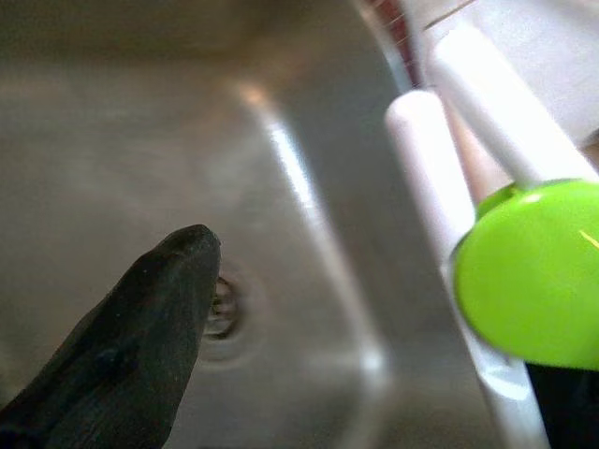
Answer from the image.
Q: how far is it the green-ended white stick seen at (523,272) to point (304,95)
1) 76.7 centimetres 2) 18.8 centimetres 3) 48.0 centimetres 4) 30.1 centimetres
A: 4
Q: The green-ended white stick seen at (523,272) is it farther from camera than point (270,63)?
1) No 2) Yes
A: 1
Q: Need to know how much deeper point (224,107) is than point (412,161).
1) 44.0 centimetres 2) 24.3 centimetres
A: 2
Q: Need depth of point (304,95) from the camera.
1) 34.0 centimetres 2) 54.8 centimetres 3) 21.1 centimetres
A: 1
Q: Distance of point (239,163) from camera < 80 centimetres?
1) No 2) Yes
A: 2
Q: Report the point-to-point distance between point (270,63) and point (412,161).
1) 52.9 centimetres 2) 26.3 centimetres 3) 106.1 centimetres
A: 2
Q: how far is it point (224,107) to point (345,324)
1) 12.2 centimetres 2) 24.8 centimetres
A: 2
